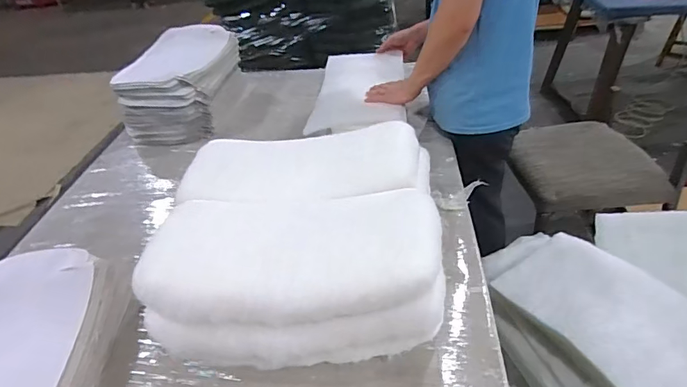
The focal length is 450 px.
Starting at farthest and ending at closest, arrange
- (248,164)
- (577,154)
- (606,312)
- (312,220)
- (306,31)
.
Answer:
1. (306,31)
2. (577,154)
3. (606,312)
4. (248,164)
5. (312,220)

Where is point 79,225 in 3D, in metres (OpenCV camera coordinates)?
(-0.629, 0.076, 1.083)

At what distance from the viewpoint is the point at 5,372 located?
0.69 m

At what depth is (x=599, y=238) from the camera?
1230 mm

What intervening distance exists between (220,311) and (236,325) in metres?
0.03

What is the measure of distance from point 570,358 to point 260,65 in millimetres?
2143

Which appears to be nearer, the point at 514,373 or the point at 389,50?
the point at 514,373

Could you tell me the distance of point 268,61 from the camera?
2579 millimetres

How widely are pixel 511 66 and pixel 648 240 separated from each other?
567 millimetres

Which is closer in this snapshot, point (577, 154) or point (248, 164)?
point (248, 164)

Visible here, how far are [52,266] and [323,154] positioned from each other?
0.52m

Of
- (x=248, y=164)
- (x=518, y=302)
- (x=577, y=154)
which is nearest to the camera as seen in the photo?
(x=248, y=164)

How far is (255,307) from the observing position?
2.075 ft

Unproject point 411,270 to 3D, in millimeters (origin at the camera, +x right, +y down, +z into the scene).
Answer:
(92, 106, 621)

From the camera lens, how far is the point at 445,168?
1.07 meters

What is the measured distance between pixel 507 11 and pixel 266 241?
71.5 centimetres

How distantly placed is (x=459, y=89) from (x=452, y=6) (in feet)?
0.65

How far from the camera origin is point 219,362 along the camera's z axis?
66.4 cm

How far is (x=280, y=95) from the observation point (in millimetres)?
1536

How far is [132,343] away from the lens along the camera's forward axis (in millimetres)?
810

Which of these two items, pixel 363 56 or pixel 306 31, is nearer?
pixel 363 56

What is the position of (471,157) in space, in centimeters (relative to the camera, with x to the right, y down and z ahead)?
(34.0, -9.5, 120.9)

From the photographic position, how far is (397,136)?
0.86 metres
